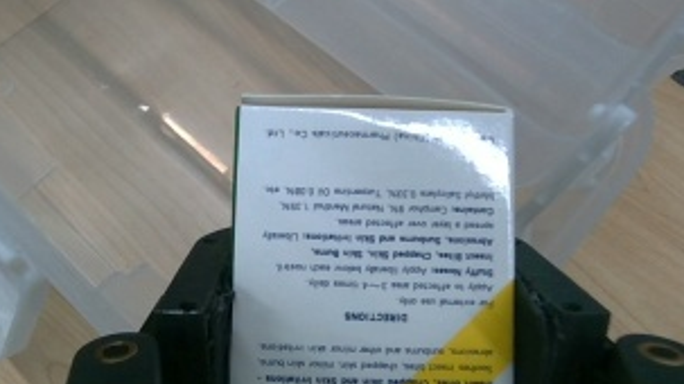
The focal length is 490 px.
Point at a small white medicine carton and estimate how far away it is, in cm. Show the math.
Position in the image: (371, 344)
Endpoints: (235, 298), (510, 301)
Apparent size = √((510 - 235)² + (301 - 298)²) = 275 px
True size ≈ 4.6 cm
Depth = focal length × true size / apparent size = 490 × 4.6 / 275 = 8.2 cm
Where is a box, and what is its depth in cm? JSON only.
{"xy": [62, 73], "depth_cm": 29.5}
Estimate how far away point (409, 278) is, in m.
0.082
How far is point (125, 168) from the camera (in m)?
0.273
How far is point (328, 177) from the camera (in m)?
0.084
